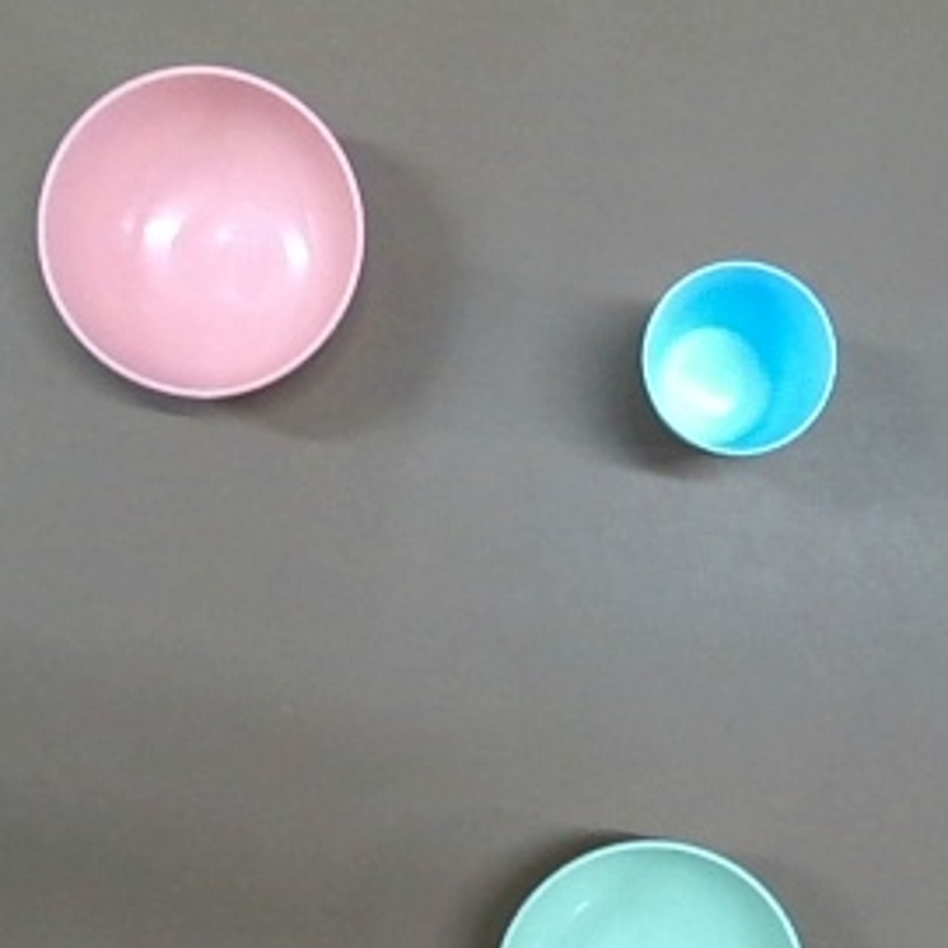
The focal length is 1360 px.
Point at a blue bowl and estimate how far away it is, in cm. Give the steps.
Location: (736, 355)
Edges: (739, 264), (739, 453)
Size in the image = 453 - 264 = 189 px
Real size ≈ 8.3 cm
Depth = focal length * real size / size in the image = 1360 * 8.3 / 189 = 59.7 cm
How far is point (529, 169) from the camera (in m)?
0.605
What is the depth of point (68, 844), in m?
0.623
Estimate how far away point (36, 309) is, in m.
0.607
